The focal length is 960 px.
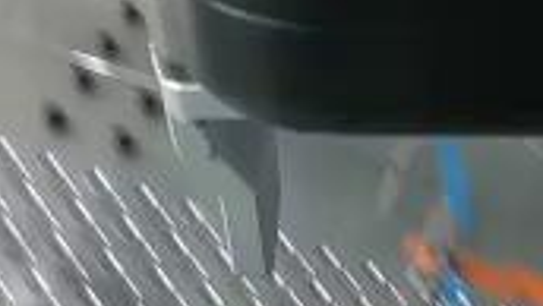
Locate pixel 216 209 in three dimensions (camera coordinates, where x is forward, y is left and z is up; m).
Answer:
(0.410, 0.023, -0.024)

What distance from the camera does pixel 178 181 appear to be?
0.419 m

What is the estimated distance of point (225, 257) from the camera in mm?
392

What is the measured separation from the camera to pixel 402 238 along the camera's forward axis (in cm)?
42.0

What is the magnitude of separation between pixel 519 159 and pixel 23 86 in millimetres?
240

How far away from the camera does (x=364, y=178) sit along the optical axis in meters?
0.445

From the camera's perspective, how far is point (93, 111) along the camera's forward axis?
441mm

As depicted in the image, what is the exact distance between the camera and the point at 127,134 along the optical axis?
1.417 feet

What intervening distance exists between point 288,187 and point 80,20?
141 mm

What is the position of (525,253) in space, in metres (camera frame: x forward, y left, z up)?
(0.429, -0.116, -0.046)

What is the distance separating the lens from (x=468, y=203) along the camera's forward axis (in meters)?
0.447

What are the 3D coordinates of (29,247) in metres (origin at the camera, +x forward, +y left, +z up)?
(0.377, 0.091, -0.036)

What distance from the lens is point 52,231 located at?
38.5 cm

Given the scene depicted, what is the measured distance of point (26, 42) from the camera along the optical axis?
466 millimetres

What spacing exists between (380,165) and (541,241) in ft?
0.274

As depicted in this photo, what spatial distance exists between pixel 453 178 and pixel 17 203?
0.199 meters

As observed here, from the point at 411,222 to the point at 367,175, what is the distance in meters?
0.033

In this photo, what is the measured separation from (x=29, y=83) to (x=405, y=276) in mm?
189
